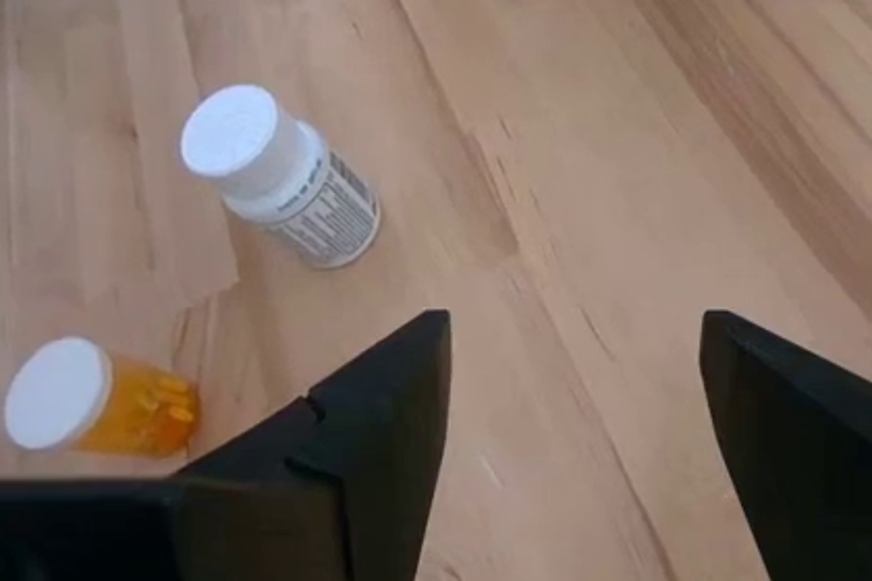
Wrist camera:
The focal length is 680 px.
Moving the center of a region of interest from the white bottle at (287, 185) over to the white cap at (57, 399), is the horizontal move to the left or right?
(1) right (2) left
(2)
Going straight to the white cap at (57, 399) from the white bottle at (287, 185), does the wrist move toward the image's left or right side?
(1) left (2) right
(1)
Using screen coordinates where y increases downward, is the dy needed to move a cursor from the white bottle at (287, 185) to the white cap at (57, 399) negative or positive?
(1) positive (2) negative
(1)
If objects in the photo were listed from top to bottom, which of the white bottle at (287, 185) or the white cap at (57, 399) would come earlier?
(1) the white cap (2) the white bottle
(2)
